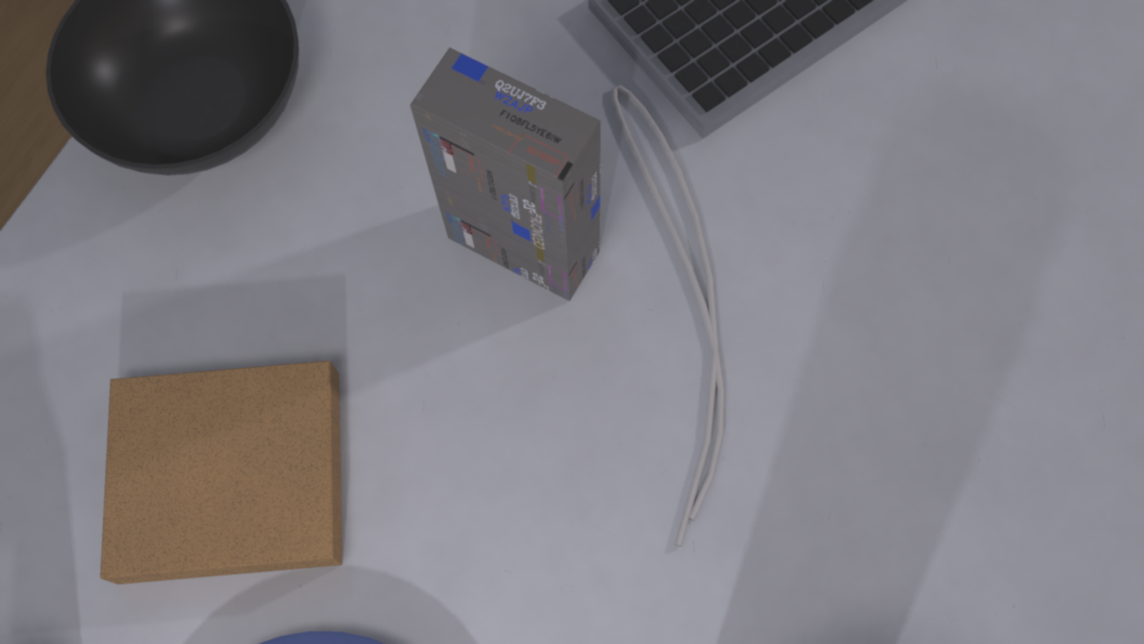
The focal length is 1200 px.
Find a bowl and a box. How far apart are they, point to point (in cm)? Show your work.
Bowl: pixel (172, 78), depth ≈ 83.1 cm
Box: pixel (222, 473), depth ≈ 71.0 cm
Offset in the image plane ≈ 26.8 cm
Depth offset = 83.1 - 71.0 = 12.1 cm
Total distance = sqrt(offset in the image plane^2 + depth offset^2) = sqrt(26.8^2 + 12.1^2) = 29.4 cm
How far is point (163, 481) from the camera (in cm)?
70.9
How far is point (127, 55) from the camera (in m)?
0.82
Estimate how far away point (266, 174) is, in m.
0.81
